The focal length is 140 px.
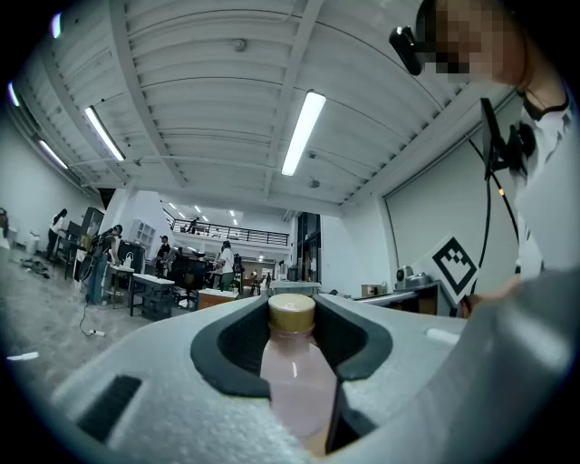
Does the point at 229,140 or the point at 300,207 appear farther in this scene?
the point at 300,207

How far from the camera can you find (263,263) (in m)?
5.73

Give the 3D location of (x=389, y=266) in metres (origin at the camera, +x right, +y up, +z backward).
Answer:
(1.530, -0.604, -1.794)

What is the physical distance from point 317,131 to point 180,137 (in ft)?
6.56

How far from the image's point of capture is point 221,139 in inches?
64.52

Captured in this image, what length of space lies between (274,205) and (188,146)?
1952 mm

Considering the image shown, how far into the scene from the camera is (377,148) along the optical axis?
165.4 centimetres

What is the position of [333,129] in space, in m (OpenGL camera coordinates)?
(0.567, 1.268, -1.489)

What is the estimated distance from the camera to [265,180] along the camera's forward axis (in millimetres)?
2339

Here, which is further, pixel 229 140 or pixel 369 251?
pixel 369 251

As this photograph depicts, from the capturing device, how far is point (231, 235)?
16.762ft

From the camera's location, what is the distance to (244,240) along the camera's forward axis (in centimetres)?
514.3

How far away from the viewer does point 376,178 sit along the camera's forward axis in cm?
216.0

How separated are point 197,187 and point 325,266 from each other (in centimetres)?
386.7

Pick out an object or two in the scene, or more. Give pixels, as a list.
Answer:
- small container (292,372)

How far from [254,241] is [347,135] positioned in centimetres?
458.0

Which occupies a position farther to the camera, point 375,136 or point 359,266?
point 359,266

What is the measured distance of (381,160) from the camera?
1.86 metres
